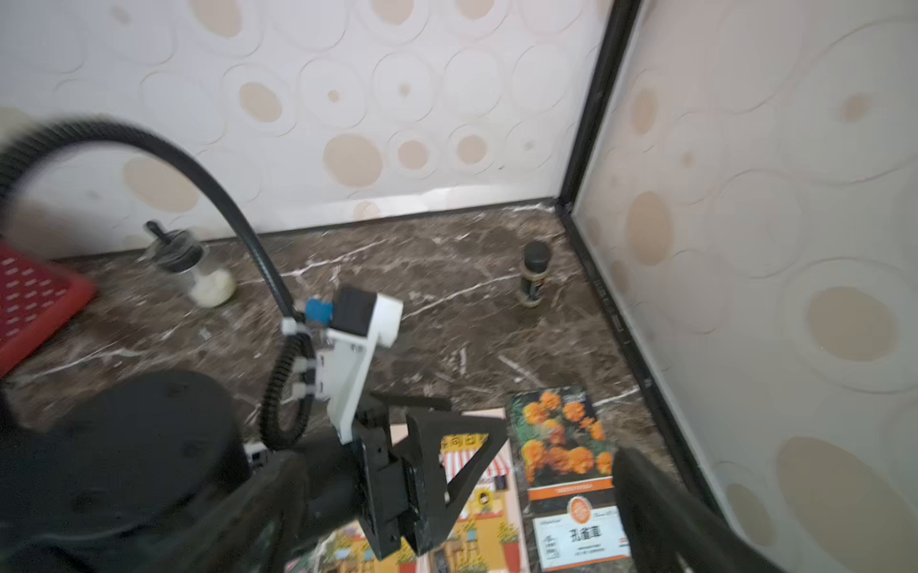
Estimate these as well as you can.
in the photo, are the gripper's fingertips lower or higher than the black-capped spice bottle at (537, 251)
In the photo, the gripper's fingertips appear lower than the black-capped spice bottle at (537, 251).
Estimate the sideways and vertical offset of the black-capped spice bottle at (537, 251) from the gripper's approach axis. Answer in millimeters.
Shift 108 mm right and 74 mm down.
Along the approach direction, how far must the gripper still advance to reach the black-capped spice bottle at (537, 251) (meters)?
0.359 m along the approach axis.
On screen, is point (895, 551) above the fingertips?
No.
